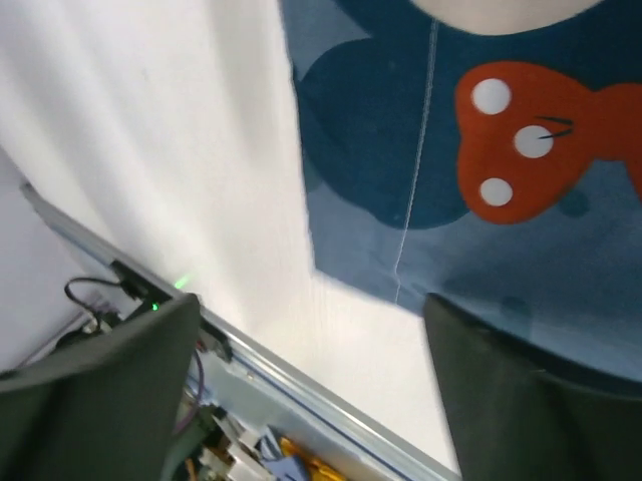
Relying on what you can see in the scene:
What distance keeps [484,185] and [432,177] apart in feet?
0.05

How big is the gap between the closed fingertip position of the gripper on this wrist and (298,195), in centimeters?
5.0

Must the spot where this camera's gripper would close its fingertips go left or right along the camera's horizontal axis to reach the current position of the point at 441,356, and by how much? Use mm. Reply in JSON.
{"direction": "right", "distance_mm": 42}

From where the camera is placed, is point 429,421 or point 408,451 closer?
point 429,421

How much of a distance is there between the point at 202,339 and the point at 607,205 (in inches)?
18.03

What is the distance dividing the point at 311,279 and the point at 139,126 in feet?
0.42

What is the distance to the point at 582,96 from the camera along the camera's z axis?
87 mm

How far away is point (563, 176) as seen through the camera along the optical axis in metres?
0.10

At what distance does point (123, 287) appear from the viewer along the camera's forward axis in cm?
52.4

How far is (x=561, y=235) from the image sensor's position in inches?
4.47

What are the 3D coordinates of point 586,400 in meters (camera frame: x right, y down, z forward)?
(0.039, 0.023, 0.058)

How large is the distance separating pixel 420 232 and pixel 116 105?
0.602 feet

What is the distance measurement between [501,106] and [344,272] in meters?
0.11

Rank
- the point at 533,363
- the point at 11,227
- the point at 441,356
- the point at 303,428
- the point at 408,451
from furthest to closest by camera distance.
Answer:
the point at 11,227, the point at 303,428, the point at 408,451, the point at 441,356, the point at 533,363

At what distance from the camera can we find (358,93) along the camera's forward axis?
121 millimetres

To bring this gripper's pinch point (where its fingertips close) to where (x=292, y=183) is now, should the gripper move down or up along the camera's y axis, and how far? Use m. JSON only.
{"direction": "up", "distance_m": 0.046}

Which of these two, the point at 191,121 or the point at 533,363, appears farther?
the point at 191,121

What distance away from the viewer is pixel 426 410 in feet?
0.83

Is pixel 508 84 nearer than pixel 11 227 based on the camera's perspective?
Yes

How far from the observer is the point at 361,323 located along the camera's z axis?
222 mm

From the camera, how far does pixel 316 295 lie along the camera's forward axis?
23.2 cm

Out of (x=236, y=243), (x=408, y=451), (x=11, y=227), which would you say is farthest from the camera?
(x=11, y=227)

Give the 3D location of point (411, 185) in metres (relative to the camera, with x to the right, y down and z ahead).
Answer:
(0.031, -0.020, 0.133)

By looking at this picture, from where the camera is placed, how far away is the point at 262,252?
23.5cm

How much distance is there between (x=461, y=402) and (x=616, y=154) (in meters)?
0.07

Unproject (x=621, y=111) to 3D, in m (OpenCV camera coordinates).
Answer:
(0.066, -0.029, 0.085)

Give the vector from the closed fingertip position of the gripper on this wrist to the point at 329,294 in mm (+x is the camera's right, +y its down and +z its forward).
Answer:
(9, 8, 72)
